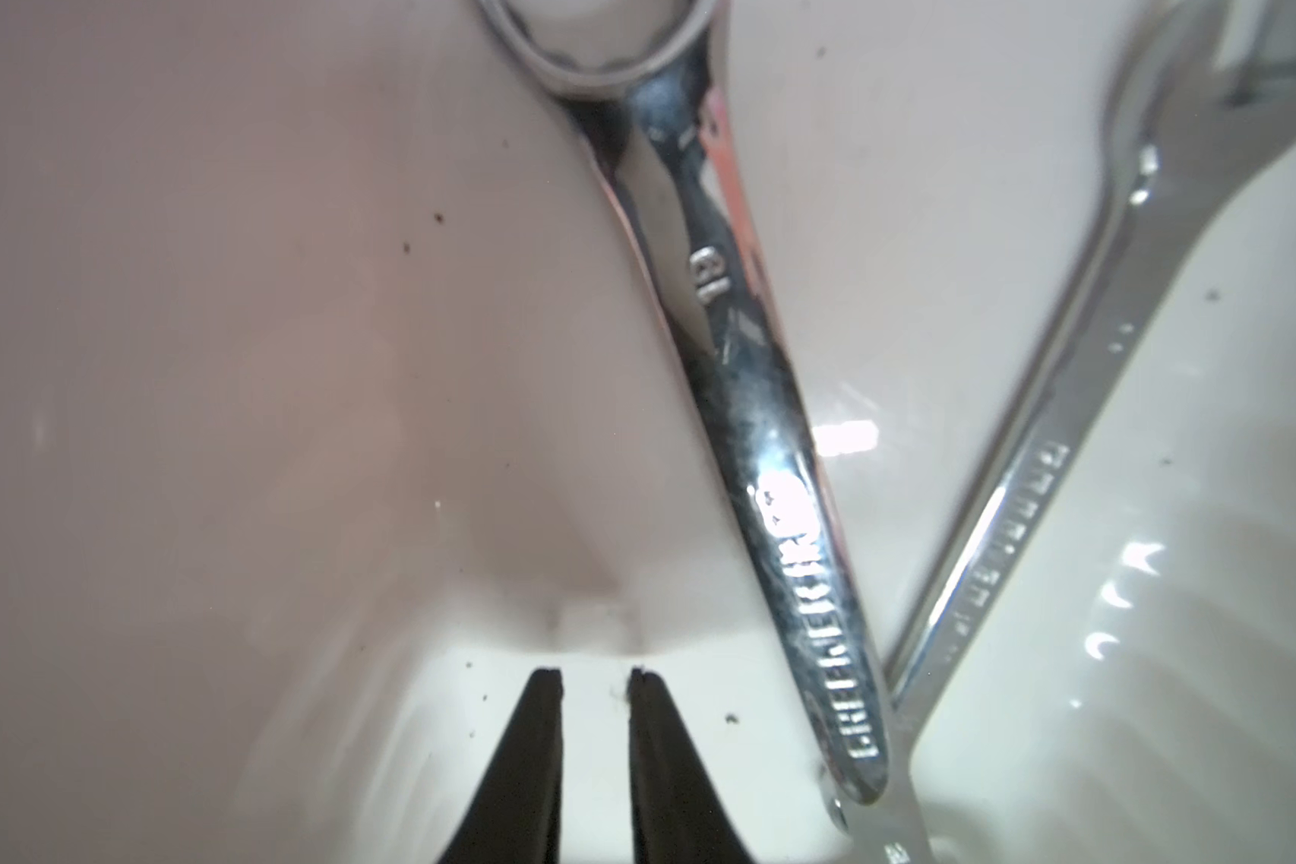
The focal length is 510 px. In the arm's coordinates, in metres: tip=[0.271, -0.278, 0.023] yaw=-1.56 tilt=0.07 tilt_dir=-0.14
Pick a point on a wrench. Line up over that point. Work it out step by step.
Wrench: pixel (1177, 159)
Spot straight below the gripper: (591, 648)
Error right in the picture ≈ 0.075 m
Error up in the picture ≈ 0.086 m
Picture right, in the arm's axes = (cos(yaw), sin(yaw)) = (cos(-1.56), sin(-1.56)) = (0.011, -1.000)
Picture up, in the arm's axes = (-sin(yaw), cos(yaw)) = (1.000, 0.011)
Move = error right · picture right + error up · picture up = 0.075 · (0.011, -1.000) + 0.086 · (1.000, 0.011) = (0.087, -0.074) m
Goal = tip + move = (0.271, -0.278) + (0.087, -0.074) = (0.358, -0.352) m
Length of the move = √(0.087² + (-0.074)²) = 0.114 m
Lined up to begin with (within 0.02 m)? 0.114 ≥ 0.02, so no
